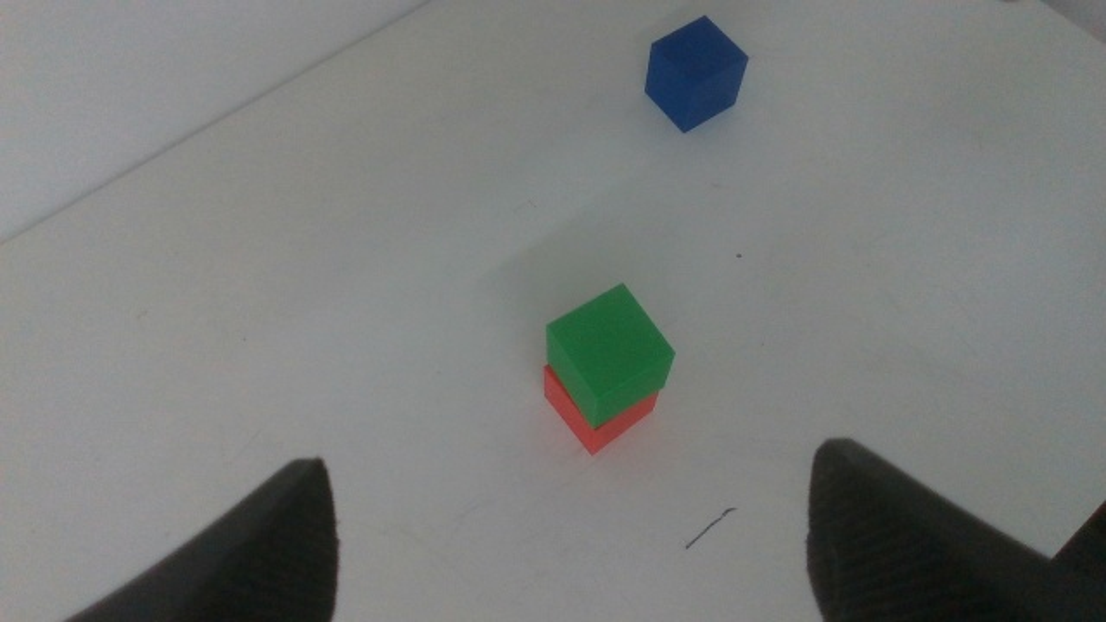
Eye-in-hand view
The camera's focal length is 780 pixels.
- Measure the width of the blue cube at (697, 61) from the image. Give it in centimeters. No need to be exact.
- 7 centimetres
